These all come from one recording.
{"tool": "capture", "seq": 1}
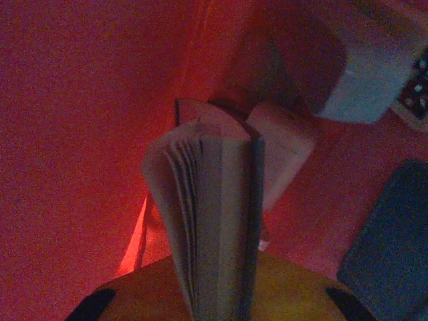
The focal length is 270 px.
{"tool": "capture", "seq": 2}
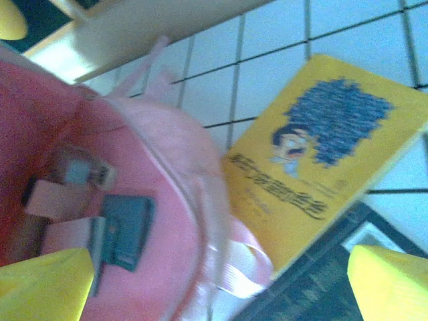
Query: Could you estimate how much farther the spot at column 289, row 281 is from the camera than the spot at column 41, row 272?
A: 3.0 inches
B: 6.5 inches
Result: B
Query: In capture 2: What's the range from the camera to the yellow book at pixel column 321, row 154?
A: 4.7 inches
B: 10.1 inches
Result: B
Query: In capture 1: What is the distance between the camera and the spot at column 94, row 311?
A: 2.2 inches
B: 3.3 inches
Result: A
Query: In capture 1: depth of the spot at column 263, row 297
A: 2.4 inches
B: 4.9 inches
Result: A
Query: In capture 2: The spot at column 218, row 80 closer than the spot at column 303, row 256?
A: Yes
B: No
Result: B
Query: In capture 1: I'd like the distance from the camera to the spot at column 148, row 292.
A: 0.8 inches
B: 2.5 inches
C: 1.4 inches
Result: B
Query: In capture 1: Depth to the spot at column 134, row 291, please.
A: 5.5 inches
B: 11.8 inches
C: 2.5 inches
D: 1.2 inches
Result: C
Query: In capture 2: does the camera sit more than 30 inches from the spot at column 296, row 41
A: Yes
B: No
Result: B
